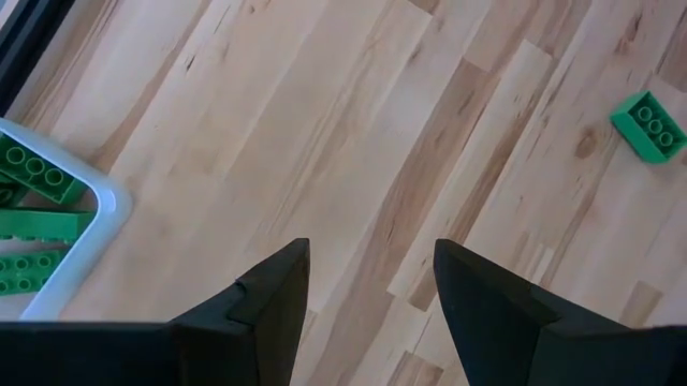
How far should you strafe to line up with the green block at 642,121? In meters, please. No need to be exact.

Should be 0.27 meters to the right.

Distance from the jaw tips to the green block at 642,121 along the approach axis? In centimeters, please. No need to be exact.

The green block at 642,121: 24 centimeters.

